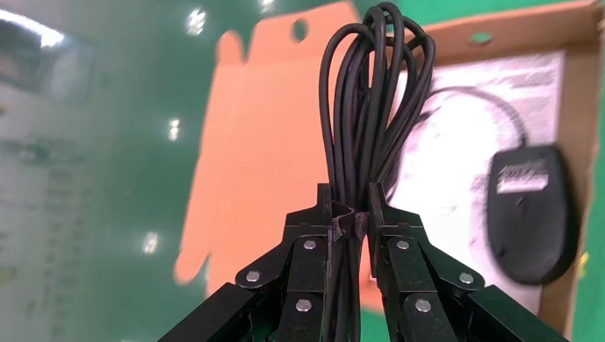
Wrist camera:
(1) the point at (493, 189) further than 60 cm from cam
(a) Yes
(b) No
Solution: (b)
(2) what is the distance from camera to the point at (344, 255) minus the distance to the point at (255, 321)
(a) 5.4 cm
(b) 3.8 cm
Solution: (a)
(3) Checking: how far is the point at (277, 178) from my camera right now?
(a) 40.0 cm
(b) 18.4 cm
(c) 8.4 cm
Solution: (a)
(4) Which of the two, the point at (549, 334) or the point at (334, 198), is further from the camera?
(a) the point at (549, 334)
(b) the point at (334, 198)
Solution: (b)
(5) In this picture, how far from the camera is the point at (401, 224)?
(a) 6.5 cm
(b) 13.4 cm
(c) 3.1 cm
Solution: (b)
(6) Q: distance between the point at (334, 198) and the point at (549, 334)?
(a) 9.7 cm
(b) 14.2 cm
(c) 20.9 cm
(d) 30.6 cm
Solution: (a)
